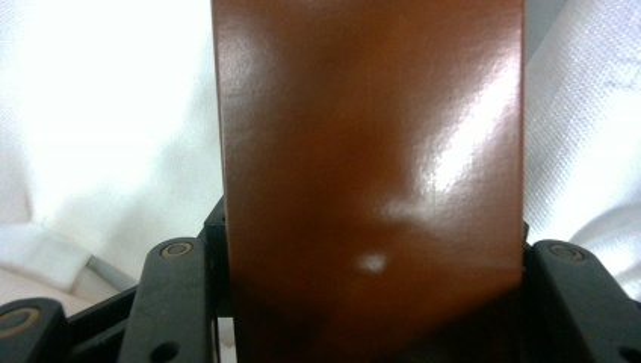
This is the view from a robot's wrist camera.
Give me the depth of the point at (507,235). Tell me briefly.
Roughly 6.7 cm from the viewpoint.
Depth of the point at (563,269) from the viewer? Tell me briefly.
6.5 cm from the camera.
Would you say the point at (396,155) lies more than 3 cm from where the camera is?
yes
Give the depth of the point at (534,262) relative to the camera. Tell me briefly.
Approximately 7.0 cm.
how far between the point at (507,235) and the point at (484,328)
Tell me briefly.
The distance is about 2.1 cm.
